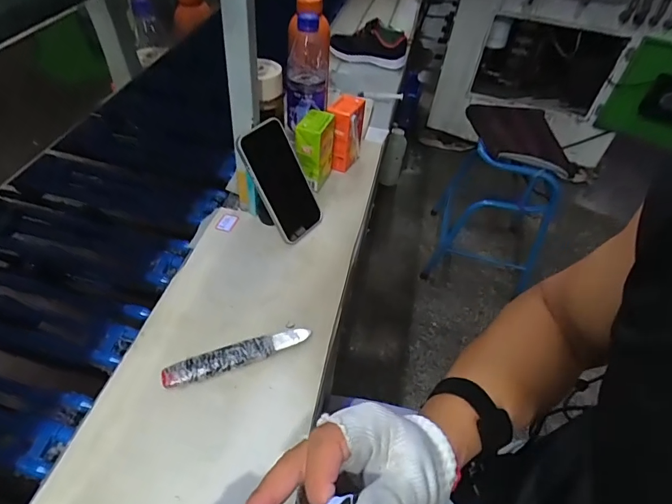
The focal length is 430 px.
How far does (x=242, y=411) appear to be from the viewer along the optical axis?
1.460ft

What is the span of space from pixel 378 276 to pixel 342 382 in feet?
1.389

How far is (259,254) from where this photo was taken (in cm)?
59.9

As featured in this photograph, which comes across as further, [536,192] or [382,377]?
[536,192]

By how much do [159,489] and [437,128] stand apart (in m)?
1.984

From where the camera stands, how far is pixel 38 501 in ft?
1.212

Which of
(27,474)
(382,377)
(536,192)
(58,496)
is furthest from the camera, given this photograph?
(536,192)

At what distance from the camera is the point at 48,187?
0.720m

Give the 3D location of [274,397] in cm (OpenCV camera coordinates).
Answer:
(-6.6, 15.6, 45.7)

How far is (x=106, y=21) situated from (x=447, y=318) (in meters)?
1.208

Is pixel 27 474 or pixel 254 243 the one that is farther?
pixel 254 243

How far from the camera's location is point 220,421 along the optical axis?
43.7cm

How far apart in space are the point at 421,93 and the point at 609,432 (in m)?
2.184

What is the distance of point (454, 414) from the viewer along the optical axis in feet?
1.182

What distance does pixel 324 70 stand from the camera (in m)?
0.674

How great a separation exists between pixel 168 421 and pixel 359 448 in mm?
251

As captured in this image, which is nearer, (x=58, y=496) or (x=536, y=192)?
(x=58, y=496)

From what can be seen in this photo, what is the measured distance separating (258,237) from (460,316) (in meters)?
0.974

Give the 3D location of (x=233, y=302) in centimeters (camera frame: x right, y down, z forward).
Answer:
(-13.0, 6.4, 54.0)

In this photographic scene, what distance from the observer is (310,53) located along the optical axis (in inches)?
25.61

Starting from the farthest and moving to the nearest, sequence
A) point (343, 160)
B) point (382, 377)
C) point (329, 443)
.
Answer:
point (382, 377), point (343, 160), point (329, 443)

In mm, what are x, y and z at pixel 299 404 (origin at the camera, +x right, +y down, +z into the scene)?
(-40, 165, 458)

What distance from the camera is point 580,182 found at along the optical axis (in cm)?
195.7
